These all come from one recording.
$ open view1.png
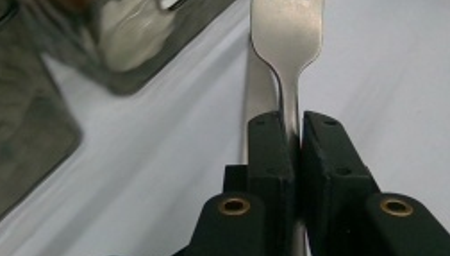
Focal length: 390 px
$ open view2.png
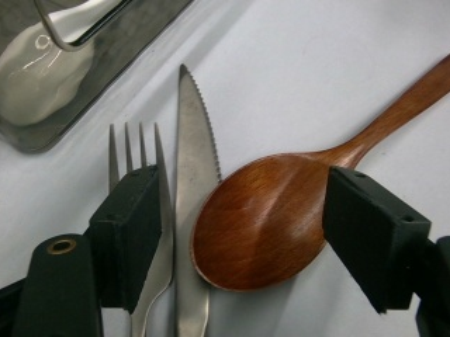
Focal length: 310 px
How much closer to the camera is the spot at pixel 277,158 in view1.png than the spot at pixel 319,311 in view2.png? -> 29 mm
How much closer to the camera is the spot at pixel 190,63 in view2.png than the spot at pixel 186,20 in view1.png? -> 51 mm
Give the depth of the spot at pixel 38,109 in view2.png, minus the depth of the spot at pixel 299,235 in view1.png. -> 28 mm
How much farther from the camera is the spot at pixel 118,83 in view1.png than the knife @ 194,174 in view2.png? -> 68 mm
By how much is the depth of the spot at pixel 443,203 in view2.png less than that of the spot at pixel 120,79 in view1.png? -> 62 mm
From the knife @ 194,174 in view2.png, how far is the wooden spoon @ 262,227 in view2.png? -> 38 mm
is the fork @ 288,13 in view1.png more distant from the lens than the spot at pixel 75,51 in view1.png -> no
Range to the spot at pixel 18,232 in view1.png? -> 168 mm
